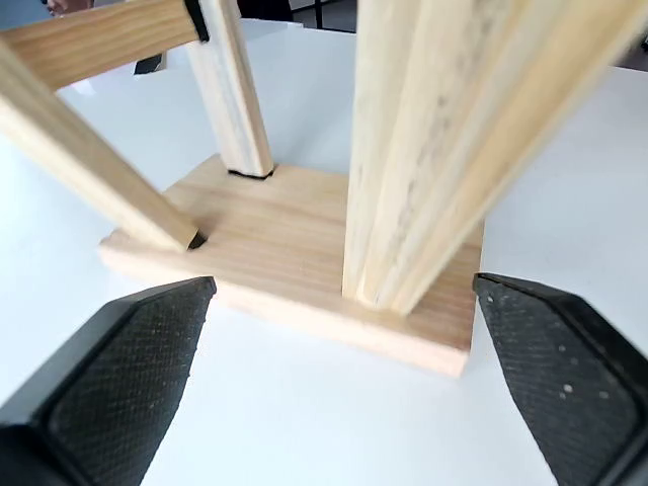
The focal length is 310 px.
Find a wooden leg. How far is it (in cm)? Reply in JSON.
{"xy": [219, 60], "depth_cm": 19.4}
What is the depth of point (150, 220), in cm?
17.8
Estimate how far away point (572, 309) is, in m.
0.064
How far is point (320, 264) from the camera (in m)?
0.191
